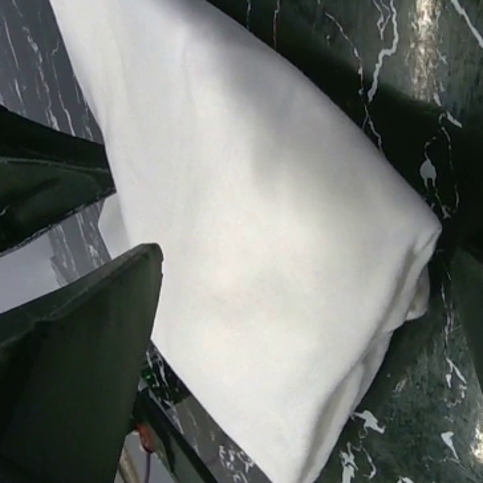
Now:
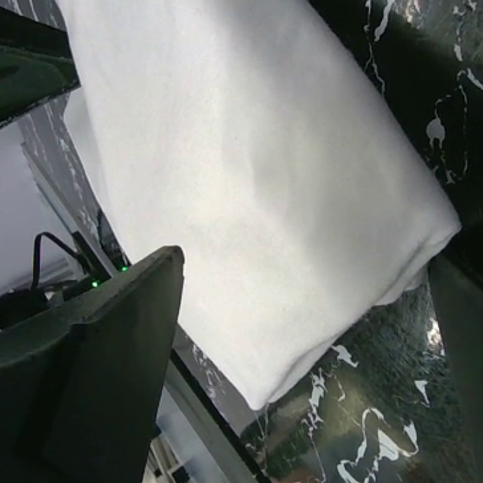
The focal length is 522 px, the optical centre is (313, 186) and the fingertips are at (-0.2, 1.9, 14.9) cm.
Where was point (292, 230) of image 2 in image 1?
[304, 269]
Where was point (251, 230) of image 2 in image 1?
[268, 282]
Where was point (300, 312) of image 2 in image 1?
[318, 353]
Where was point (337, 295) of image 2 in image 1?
[348, 321]
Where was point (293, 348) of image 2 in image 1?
[316, 395]
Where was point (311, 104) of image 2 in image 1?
[307, 147]
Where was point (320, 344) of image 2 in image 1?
[340, 384]
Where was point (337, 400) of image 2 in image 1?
[368, 477]
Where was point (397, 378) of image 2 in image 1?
[424, 436]
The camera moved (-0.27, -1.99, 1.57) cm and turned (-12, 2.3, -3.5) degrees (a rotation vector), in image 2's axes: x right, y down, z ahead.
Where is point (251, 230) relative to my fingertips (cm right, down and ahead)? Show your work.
Same point in image 1: (268, 282)
Lens distortion: small
Corrected for the turn = (268, 282) rotated by (12, -2.3, 3.5) degrees = (245, 168)
Parallax in y = 168 − 230 = -62 px
Pixels from centre = 168 − 186 = -18 px
Depth = (focal length × move down − pixels from centre × move ahead) / parallax = (522 × (-1.99) − (-18) × 1.57) / (-62) = (-1038.78 − (-28.26)) / (-62) = -1010.52 / (-62) = 16.3 cm
Right of the camera = (x − centre x) × depth / focal length = (251 − 313) × 16.3 / 522 = -1.9 cm
Down from the camera = (y − centre y) × depth / focal length = (230 − 186) × 16.3 / 522 = 1.4 cm
From the fingertips = (right, down, depth) − fingertips = (-1.9, 1.4, 16.3) − (-0.2, 1.9, 14.9) = (-1.7, -0.5, 1.4) cm
Between the fingers? maybe
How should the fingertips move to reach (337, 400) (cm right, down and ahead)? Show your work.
Same point in image 1: (368, 477)
Lens distortion: small
Corrected for the turn = (368, 477) rotated by (12, -2.3, 3.5) degrees = (330, 348)
Parallax in y = 348 − 400 = -52 px
Pixels from centre = 348 − 186 = 162 px
Depth = (focal length × move down − pixels from centre × move ahead) / parallax = (522 × (-1.99) − 162 × 1.57) / (-52) = (-1038.78 − 254.34) / (-52) = -1293.12 / (-52) = 24.9 cm
Right of the camera = (x − centre x) × depth / focal length = (337 − 313) × 24.9 / 522 = 1.1 cm
Down from the camera = (y − centre y) × depth / focal length = (400 − 186) × 24.9 / 522 = 10.2 cm
From the fingertips = (right, down, depth) − fingertips = (1.1, 10.2, 24.9) − (-0.2, 1.9, 14.9) = (1.3, 8.3, 10.0) cm
Between the fingers? no
